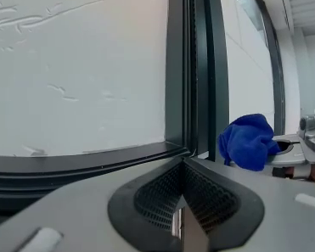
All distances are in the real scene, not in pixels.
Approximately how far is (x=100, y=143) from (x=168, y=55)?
222 mm

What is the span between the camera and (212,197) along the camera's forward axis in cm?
7.6

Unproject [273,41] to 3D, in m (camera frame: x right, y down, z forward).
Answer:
(1.607, -1.140, 1.090)

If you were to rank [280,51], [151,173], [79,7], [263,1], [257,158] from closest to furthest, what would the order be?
[151,173]
[257,158]
[79,7]
[263,1]
[280,51]

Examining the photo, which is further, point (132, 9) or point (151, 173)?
point (132, 9)

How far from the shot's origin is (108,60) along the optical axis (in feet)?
0.66

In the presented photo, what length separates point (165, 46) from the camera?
256 millimetres

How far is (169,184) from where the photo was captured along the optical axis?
3.78 inches

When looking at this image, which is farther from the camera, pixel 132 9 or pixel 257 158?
pixel 132 9

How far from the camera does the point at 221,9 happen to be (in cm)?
21.9

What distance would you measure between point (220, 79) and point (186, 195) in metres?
0.22

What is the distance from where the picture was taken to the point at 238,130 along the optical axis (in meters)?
0.15

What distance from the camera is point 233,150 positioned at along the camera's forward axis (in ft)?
0.47

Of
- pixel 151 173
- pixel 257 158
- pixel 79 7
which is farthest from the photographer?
pixel 79 7

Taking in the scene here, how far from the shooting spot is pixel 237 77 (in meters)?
0.50

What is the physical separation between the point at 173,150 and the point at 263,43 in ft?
5.16

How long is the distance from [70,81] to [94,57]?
0.06 m

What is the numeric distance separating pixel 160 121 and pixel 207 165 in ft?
0.62

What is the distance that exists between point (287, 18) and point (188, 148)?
287.6 cm

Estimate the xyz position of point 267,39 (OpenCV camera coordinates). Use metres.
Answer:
(1.534, -1.168, 1.117)

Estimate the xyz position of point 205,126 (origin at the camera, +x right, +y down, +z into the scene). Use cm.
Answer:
(8.9, 0.4, 23.4)

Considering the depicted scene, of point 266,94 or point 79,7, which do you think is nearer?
point 79,7

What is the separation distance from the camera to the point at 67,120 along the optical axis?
0.18 meters
